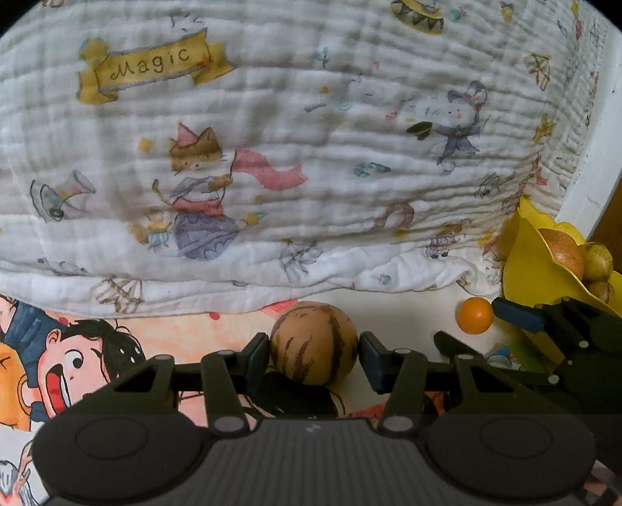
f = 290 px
camera depth of the surface at <469, 188> (millimetres) = 205
distance to the surface at <179, 361> minus distance to the surface at <507, 454> (millimetres) = 113
range delta the surface at <346, 307> minus the surface at <74, 256> (millimetres) = 92
